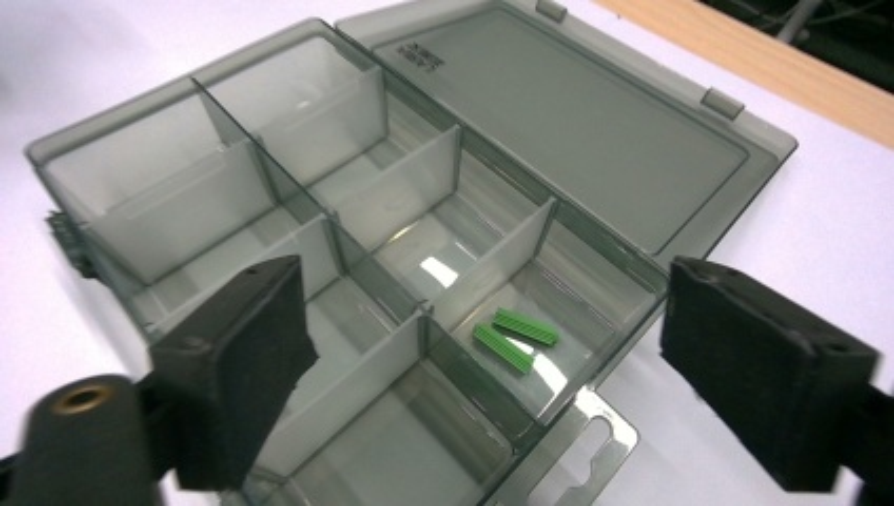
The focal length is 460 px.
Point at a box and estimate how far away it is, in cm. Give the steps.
Position in the image: (445, 146)
Edge pixels: (68, 251), (707, 251)
Size in the image = 707 - 68 = 639 px
True size ~ 24.5 cm
Distance = focal length * true size / size in the image = 460 * 24.5 / 639 = 17.6 cm
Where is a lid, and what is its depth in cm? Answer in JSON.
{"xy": [644, 144], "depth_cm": 23.1}
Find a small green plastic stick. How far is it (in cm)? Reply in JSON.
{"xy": [511, 321], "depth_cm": 17.5}
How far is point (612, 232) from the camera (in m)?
0.153
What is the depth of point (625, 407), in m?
0.166
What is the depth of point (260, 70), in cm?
20.9
